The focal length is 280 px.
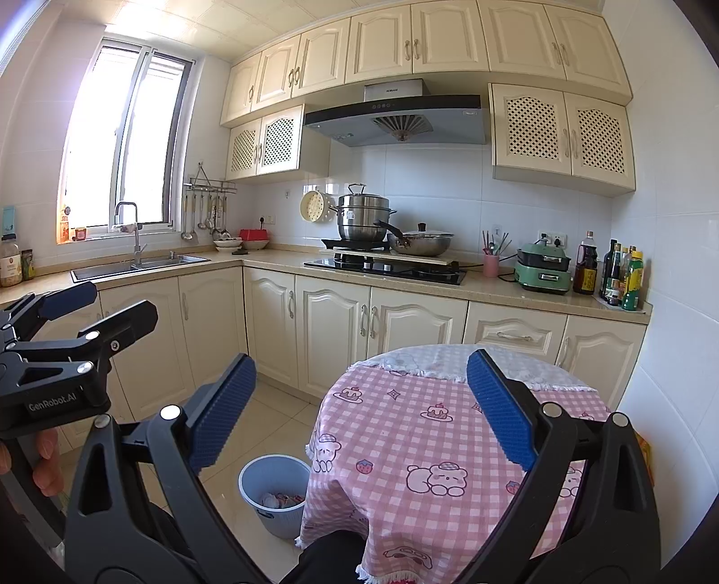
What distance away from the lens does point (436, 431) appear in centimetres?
37.2

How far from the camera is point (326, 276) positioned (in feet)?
4.112

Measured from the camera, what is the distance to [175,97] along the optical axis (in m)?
1.396

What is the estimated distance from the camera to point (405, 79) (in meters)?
1.116

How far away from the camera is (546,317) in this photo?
85.4 cm

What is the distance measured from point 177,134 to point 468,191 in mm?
2024

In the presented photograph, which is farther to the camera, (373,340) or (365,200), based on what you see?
(365,200)

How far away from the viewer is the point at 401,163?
1597mm

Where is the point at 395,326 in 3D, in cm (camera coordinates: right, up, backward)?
(14.2, -20.5, -113.8)

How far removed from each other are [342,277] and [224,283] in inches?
27.80

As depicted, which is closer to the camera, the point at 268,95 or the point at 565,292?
the point at 565,292

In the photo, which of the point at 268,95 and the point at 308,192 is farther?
the point at 308,192

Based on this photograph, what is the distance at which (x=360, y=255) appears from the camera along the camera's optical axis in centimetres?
129.6

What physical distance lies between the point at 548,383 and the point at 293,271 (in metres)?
1.171

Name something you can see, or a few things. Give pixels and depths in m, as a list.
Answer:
- white lacy cover (445, 362): 0.601 m
- tabletop (432, 431): 0.371 m

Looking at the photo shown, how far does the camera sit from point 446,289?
1.016 meters

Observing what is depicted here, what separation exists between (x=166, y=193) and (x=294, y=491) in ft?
6.383

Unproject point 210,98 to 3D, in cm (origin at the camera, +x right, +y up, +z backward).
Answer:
(-114.8, 136.0, -154.8)
